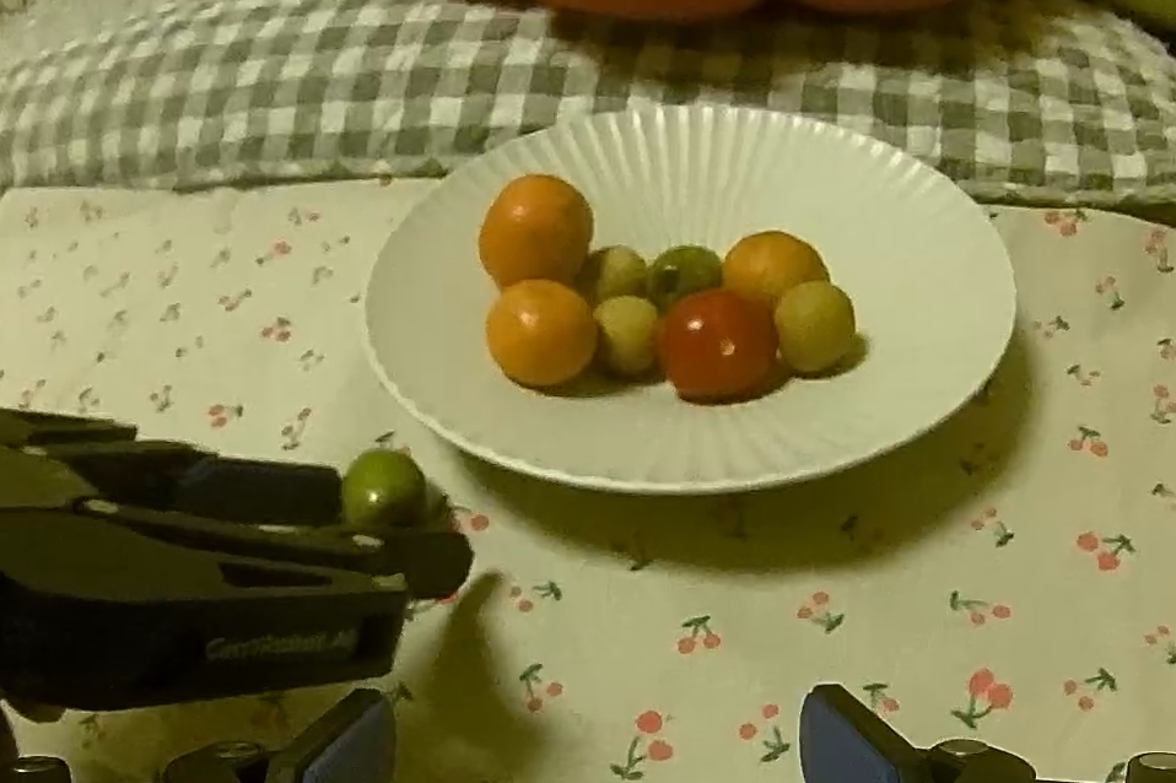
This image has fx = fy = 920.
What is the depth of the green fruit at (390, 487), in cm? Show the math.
Real span ≈ 2.5 cm
Edges: (340, 493), (428, 484)
Span in the image = √((428 − 340)² + (493 − 484)²) = 88 px
Distance = focal length × real span / span in the image = 920 × 2.5 / 88 = 26.1 cm
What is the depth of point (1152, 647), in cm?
21.3
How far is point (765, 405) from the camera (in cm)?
27.1
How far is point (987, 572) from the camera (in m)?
0.238
